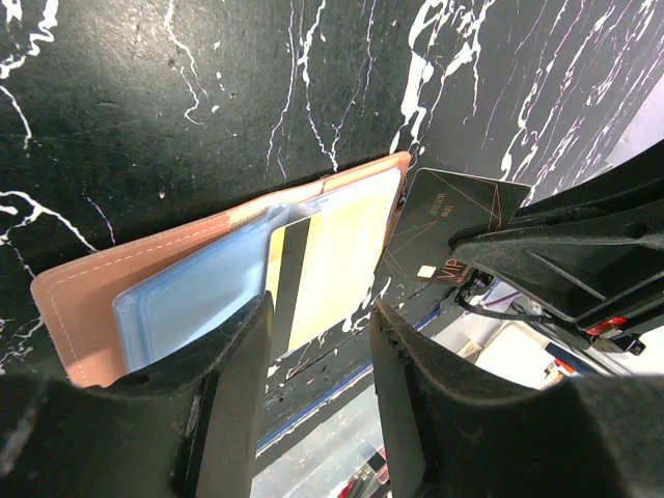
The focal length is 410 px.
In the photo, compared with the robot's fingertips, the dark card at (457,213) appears higher.
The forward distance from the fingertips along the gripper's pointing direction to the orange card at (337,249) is 4 cm.
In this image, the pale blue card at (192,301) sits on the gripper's left.
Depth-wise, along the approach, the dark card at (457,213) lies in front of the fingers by 6 cm.
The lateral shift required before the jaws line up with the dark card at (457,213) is 7 cm to the right.
